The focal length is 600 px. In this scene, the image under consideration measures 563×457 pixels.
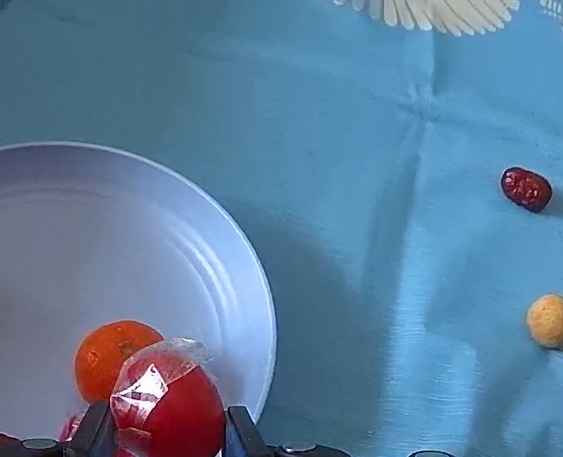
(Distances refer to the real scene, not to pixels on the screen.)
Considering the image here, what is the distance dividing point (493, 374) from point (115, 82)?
0.874 feet

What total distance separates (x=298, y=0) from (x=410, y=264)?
0.816 feet

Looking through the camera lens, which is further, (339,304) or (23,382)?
(339,304)

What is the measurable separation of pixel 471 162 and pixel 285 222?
0.132 m

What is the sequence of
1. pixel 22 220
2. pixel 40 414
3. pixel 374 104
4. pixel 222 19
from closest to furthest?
pixel 40 414 < pixel 22 220 < pixel 374 104 < pixel 222 19

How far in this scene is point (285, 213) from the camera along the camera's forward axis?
0.309 meters

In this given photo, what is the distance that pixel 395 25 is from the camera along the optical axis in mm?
444

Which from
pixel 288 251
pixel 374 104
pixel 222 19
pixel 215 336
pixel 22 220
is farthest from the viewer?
pixel 222 19

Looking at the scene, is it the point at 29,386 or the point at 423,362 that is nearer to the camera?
the point at 29,386

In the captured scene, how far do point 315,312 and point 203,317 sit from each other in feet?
0.178

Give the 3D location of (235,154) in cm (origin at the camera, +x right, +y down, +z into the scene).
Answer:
(-2.5, -4.0, 33.1)

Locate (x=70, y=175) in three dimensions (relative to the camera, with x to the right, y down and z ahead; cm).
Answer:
(-9.9, -2.6, 27.6)

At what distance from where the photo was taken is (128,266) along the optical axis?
0.259 m

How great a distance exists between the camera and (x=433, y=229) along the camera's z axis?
31.8cm

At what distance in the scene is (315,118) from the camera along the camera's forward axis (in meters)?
0.361

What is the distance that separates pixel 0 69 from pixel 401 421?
303 millimetres

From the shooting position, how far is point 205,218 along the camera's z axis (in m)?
0.266

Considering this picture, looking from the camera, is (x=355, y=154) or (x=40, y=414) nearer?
(x=40, y=414)

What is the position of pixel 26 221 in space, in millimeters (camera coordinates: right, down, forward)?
(-117, -5, 263)

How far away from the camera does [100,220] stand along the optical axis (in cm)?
27.0

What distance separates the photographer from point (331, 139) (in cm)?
35.1

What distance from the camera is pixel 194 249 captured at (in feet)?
0.865

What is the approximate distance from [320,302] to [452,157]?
0.141 m
